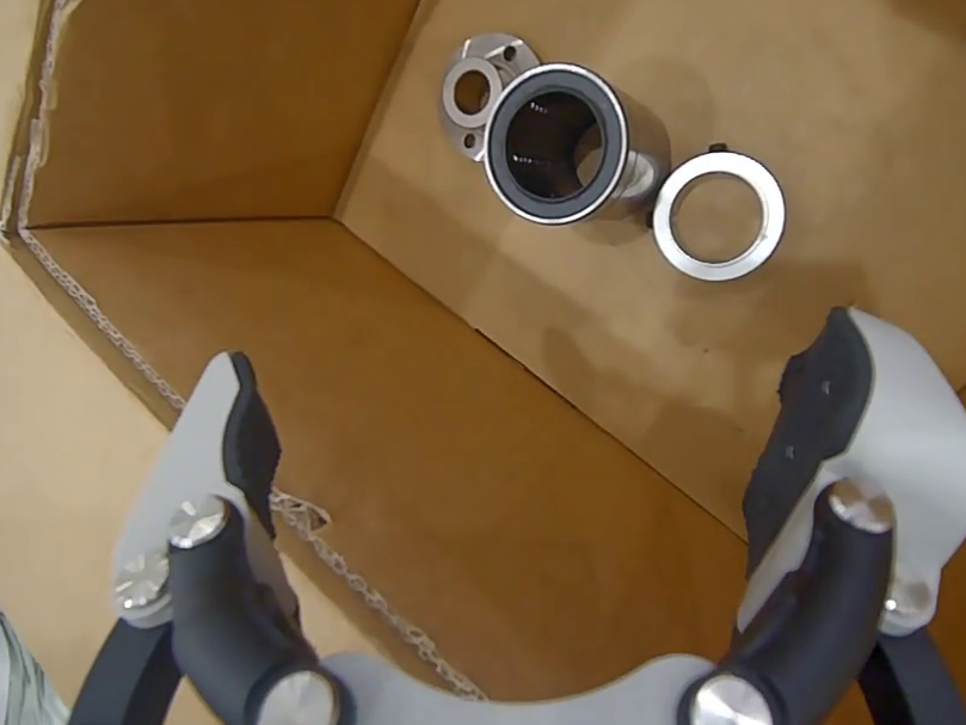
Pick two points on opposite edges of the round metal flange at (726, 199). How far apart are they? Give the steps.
True span ≈ 5.1 cm
Edges: (695, 277), (744, 155)
Apparent span = √((744 - 695)² + (277 - 155)²) = 131 px
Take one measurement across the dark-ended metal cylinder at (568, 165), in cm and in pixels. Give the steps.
True span ≈ 4.9 cm
Edges: (539, 224), (608, 85)
Apparent span = √((608 - 539)² + (224 - 85)²) = 155 px
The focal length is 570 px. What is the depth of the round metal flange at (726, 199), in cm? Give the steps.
Depth = focal length × true span / apparent span = 570 × 5.1 / 131 = 22.2 cm
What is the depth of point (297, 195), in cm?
28.8
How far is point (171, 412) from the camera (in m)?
0.168
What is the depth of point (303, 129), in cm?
26.4
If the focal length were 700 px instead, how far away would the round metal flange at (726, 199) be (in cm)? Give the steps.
Depth = focal length × true span / apparent span = 700 × 5.1 / 131 = 27.3 cm
